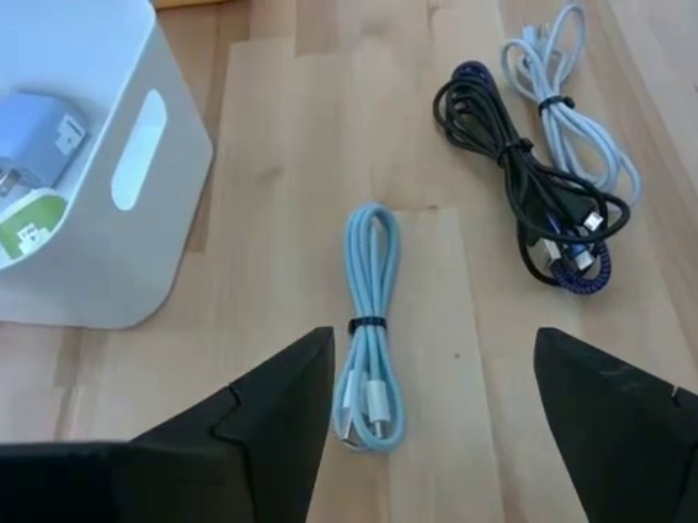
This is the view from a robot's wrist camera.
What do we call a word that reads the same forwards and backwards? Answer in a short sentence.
Such a word is called a palindrome.
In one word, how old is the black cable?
Unknown
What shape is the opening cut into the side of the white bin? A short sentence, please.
It is a long oval slot with rounded ends.
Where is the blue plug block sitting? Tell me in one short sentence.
It is inside the white bin.
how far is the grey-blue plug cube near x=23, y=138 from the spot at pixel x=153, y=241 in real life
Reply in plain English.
Straight-line distance, the spot at pixel x=153, y=241 to the grey-blue plug cube near x=23, y=138: 0.104 m.
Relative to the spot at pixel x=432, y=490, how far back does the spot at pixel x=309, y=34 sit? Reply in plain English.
The spot at pixel x=309, y=34 is more remote from the camera than the spot at pixel x=432, y=490 by 0.131 m.
